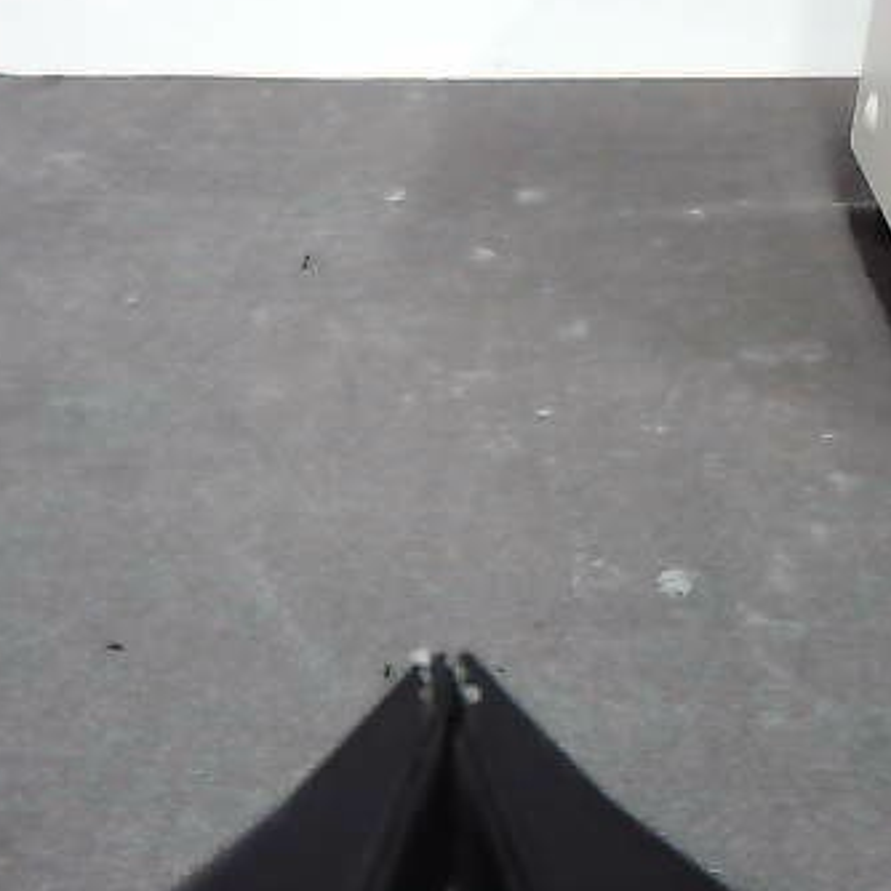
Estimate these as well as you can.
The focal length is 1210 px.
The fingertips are 0.122 meters off the countertop.
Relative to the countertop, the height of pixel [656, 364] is 0.000 meters.
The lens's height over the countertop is 0.214 meters.
